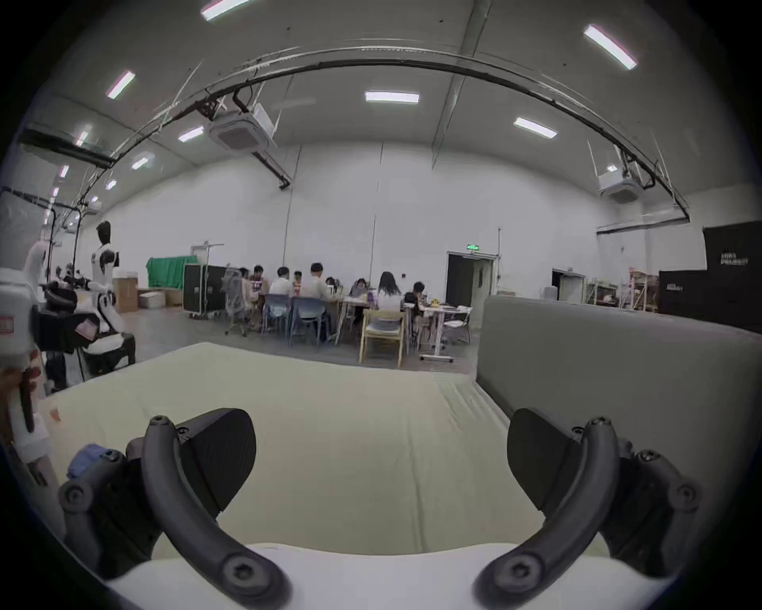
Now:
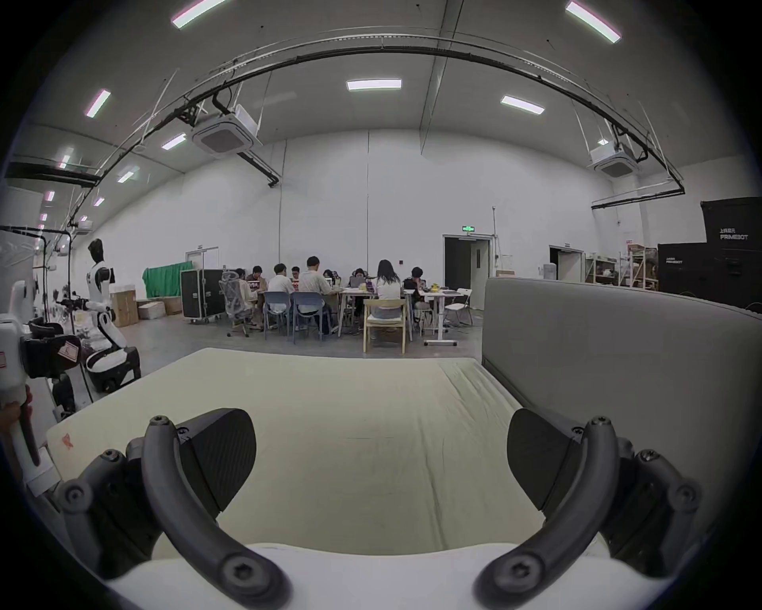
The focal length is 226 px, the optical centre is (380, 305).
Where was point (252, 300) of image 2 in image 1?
[252, 300]
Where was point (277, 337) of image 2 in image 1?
[274, 340]
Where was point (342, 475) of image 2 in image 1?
[329, 477]
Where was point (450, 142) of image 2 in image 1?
[461, 160]
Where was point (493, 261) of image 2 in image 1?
[495, 281]
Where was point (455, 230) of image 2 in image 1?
[460, 249]
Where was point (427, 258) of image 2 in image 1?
[429, 274]
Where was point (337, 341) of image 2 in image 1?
[333, 349]
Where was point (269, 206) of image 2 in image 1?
[278, 208]
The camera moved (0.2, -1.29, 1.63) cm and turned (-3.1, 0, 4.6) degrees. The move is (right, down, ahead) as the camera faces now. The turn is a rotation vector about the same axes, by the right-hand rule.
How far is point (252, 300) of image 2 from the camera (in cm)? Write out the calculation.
In image 1: (252, 300)
Lens distortion: too large to triangulate
Depth ≈ 373.6 cm
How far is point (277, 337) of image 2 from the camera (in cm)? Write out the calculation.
In image 1: (274, 340)
Lens distortion: too large to triangulate
Depth ≈ 357.6 cm
